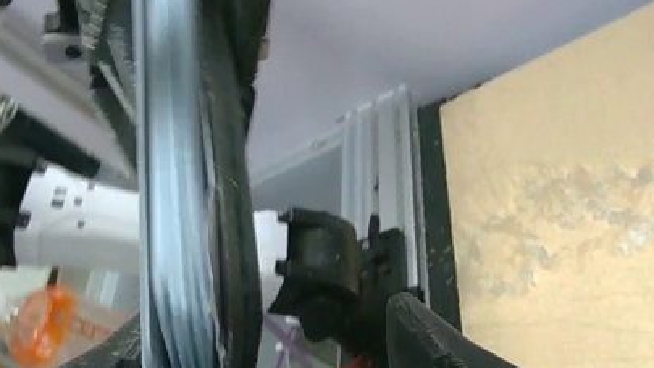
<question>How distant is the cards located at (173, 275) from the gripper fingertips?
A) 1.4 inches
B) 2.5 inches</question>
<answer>B</answer>
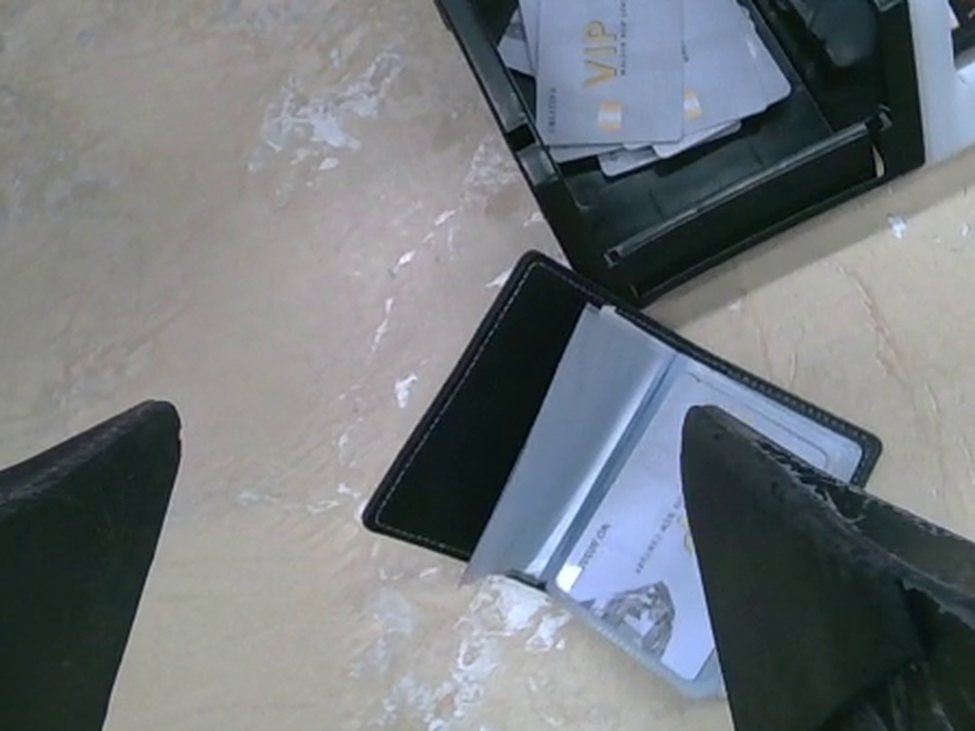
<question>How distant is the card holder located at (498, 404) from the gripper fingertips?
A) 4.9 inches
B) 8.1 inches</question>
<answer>A</answer>
